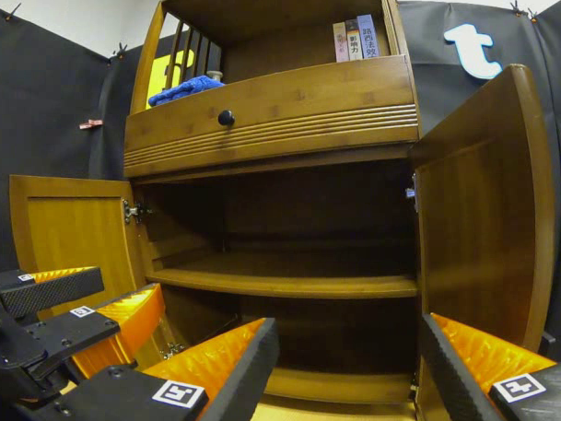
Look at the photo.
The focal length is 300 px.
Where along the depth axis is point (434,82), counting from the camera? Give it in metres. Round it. approximately 0.78 m
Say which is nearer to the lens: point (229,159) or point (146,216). point (229,159)
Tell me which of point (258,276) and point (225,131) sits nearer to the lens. point (225,131)
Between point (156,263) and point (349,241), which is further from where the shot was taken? point (349,241)
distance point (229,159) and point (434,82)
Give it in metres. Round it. approximately 0.77 m
